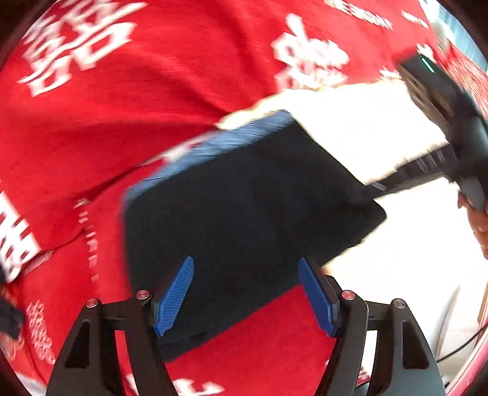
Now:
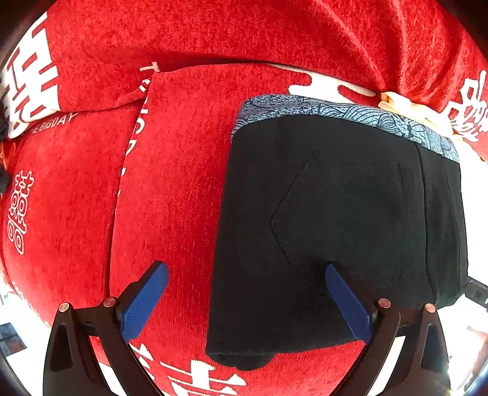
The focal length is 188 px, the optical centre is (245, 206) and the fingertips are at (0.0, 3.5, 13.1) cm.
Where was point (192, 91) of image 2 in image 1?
[109, 210]
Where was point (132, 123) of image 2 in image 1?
[86, 246]
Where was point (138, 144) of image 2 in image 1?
[96, 257]
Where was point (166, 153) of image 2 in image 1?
[112, 255]
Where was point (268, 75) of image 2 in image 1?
[141, 174]
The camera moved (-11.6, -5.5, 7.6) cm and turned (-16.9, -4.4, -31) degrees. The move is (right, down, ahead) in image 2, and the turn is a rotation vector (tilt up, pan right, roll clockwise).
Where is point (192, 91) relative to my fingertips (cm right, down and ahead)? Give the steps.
Same point in image 1: (109, 210)
Lens distortion: too large to triangulate
Depth ~ 20.3 cm
Right of the camera ~ -6.9 cm
Down from the camera ~ -14.9 cm
From the fingertips = (right, down, depth) - fingertips = (-6.9, -14.9, 20.3) - (0.0, 3.5, 13.1) = (-6.9, -18.4, 7.2) cm
Would closing now pinch that exact spot? no
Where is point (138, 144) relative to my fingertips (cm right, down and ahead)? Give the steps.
Same point in image 1: (96, 257)
Lens distortion: too large to triangulate
Depth ~ 20.9 cm
Right of the camera ~ -14.0 cm
Down from the camera ~ -8.2 cm
From the fingertips = (right, down, depth) - fingertips = (-14.0, -8.2, 20.9) - (0.0, 3.5, 13.1) = (-14.0, -11.7, 7.8) cm
Would closing now pinch that exact spot? no
